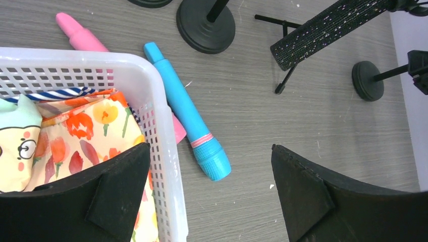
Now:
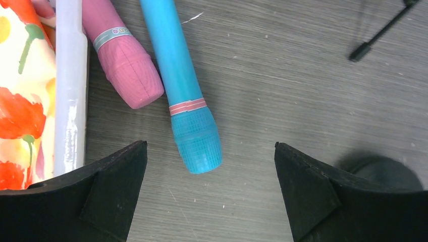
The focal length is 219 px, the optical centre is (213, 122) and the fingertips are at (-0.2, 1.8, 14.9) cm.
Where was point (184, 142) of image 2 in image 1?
[207, 162]
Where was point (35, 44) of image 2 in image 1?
[130, 118]
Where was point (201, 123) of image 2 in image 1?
[214, 148]
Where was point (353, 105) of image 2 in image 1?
[285, 118]
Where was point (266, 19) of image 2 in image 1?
[228, 79]
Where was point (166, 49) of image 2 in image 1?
[183, 108]
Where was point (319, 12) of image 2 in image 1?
[253, 70]
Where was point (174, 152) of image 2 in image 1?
[195, 173]
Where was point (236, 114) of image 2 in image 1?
[226, 139]
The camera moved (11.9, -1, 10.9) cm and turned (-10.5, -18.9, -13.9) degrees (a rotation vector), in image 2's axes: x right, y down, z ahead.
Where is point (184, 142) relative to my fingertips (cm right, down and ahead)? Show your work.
Same point in image 1: (207, 162)
Lens distortion: small
Corrected for the turn = (207, 162) rotated by (10.5, 18.9, 13.9) degrees = (275, 129)
Disparity in x = 275 - 184 = 91 px
Pixels from centre = 275 - 213 = 62 px
Depth = (focal length × move right - pixels from centre × move ahead) / disparity = (219 × 11.9 - 62 × 10.9) / 91 = (2606.1 - 675.8) / 91 = 1930.3 / 91 = 21.2 cm
Right of the camera = (x - centre x) × depth / focal length = (184 - 213) × 21.2 / 219 = -2.8 cm
Down from the camera = (y - centre y) × depth / focal length = (142 - 122) × 21.2 / 219 = 1.9 cm
Offset = (right, down, depth) - fingertips = (-2.8, 1.9, 21.2) - (-0.2, 1.8, 14.9) = (-2.6, 0.1, 6.3) cm
Between the fingers? no
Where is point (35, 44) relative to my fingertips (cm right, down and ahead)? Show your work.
Same point in image 1: (130, 118)
Lens distortion: small
Corrected for the turn = (130, 118) rotated by (10.5, 18.9, 13.9) degrees = (212, 68)
Disparity in x = 212 - 35 = 177 px
Pixels from centre = 212 - 213 = -1 px
Depth = (focal length × move right - pixels from centre × move ahead) / disparity = (219 × 11.9 - (-1) × 10.9) / 177 = (2606.1 - (-10.9)) / 177 = 2617 / 177 = 14.8 cm
Right of the camera ≈ -12.2 cm
Down from the camera ≈ -5.4 cm
Offset = (right, down, depth) - fingertips = (-12.2, -5.4, 14.8) - (-0.2, 1.8, 14.9) = (-12.0, -7.2, -0.1) cm
Between the fingers? no
